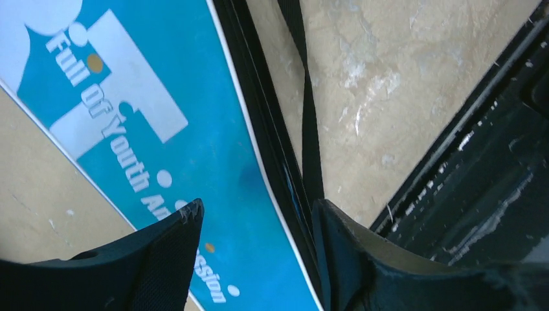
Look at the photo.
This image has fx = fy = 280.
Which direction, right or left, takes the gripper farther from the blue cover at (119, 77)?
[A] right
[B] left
[A]
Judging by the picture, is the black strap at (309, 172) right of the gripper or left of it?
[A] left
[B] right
[B]
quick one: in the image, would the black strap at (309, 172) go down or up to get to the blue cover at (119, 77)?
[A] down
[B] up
[B]
